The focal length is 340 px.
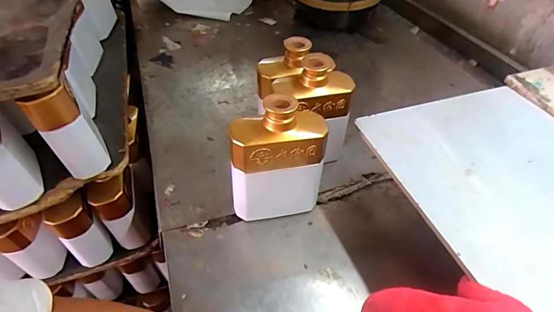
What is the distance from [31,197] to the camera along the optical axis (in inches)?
18.30

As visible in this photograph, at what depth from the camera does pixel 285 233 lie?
1.468ft

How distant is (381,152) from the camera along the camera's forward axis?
0.382m

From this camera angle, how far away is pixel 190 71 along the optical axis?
72.8cm

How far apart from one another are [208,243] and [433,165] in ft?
0.920

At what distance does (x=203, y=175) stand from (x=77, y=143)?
171 mm

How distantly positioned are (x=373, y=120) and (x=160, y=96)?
1.400ft

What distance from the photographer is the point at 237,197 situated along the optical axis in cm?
43.3

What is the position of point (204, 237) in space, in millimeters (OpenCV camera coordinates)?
(-93, 104, 441)

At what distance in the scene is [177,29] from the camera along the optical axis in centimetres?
85.1

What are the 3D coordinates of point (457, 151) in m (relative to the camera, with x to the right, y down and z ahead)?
(0.198, -0.005, 0.377)

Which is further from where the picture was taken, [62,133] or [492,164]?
[62,133]

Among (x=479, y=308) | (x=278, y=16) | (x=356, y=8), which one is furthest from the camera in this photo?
(x=278, y=16)

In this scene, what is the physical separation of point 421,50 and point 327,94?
0.391m

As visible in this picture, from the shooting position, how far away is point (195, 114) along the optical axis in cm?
61.6

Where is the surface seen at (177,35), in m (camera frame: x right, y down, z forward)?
(-0.246, -0.297, 0.850)

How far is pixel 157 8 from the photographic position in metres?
0.944

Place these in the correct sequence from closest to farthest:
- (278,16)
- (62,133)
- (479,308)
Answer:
(479,308) < (62,133) < (278,16)

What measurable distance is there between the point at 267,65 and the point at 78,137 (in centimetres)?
27.1

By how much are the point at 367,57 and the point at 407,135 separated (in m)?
0.412

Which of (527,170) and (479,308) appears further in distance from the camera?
(527,170)

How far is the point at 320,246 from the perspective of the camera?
0.433 metres

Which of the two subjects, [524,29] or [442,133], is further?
[524,29]
